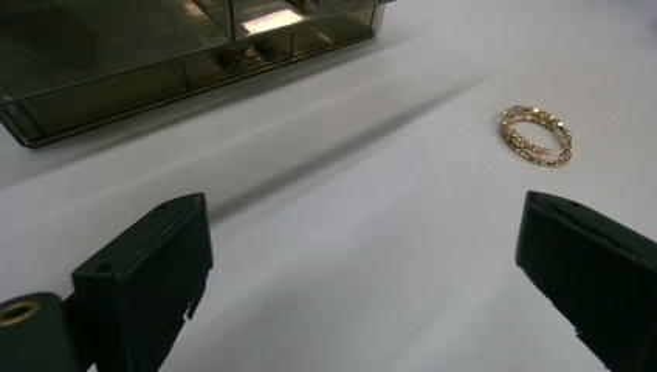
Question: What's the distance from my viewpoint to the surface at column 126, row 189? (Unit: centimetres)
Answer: 15.5cm

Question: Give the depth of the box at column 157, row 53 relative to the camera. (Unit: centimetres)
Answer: 16.9cm

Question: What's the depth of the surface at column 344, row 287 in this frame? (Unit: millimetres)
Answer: 138mm

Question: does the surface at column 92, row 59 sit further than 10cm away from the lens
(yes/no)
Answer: yes

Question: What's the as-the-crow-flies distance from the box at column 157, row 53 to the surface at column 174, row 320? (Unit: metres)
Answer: 0.146m

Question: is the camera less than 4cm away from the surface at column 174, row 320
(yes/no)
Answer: no

